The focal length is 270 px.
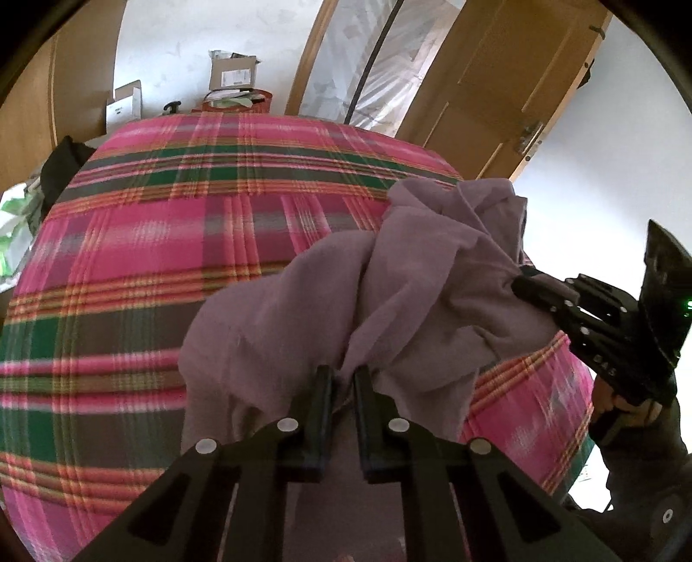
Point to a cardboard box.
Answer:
[233,73]

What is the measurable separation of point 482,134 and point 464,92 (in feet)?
1.103

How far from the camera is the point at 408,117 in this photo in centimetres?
146.8

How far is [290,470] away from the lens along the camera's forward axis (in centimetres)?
6.4

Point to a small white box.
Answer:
(126,103)

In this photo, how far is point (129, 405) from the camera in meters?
0.118

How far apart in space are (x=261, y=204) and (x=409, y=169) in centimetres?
32.6

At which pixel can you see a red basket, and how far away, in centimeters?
[238, 101], 78.0 centimeters

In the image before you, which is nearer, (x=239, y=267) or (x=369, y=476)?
(x=369, y=476)

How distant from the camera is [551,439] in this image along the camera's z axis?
0.204 metres

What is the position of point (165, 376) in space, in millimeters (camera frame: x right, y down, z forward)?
(-115, 47, 139)

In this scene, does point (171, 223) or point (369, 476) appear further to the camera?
point (171, 223)

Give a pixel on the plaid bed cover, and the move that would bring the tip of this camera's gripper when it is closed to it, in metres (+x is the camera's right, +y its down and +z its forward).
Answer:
(172, 268), offset (-0.138, -0.063, 0.051)

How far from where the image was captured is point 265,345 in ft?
0.373

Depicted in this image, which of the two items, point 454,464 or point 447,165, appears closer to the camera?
point 454,464

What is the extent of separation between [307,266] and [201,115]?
484 millimetres

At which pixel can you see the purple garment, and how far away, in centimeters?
[328, 311], 13.1 centimeters

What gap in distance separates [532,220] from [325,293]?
4.477ft

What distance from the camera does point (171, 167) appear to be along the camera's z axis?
249 mm

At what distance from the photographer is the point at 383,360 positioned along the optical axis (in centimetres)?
13.5

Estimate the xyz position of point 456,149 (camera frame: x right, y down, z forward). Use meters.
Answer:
(0.588, -0.803, 1.123)

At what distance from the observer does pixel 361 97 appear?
1357mm
